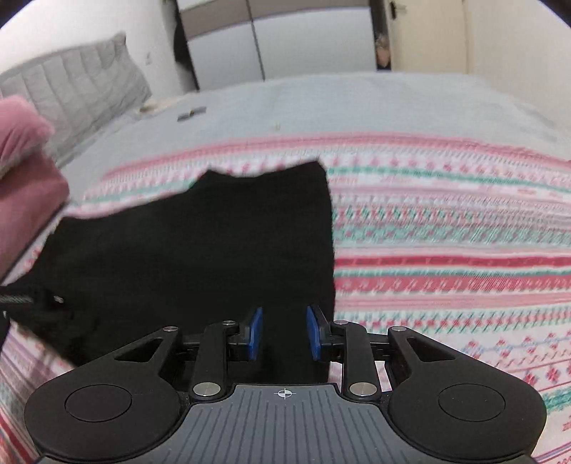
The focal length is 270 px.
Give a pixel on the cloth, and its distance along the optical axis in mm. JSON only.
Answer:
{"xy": [262, 238], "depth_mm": 253}

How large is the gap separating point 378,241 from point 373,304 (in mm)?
72

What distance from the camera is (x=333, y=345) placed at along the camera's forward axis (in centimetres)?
9.0

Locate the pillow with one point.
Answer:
(24, 171)

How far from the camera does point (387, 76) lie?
85.9 cm

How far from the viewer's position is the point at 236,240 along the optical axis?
257 millimetres

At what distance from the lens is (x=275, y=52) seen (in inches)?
62.40

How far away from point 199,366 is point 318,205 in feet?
0.766

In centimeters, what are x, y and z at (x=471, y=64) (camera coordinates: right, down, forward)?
(157.2, -159.2, 148.3)

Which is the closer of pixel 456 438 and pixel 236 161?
pixel 456 438

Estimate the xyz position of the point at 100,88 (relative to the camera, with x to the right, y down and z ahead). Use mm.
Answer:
(-1065, -901, 1017)

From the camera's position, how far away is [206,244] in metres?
0.260

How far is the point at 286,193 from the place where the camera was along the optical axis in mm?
302

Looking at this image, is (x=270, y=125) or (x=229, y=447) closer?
(x=229, y=447)

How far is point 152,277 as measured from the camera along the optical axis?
24.5 centimetres

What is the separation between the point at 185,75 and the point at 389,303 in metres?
2.498

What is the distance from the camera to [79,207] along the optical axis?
0.441 m

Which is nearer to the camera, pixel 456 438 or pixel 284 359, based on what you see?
pixel 456 438

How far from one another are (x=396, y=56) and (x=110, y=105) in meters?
1.954
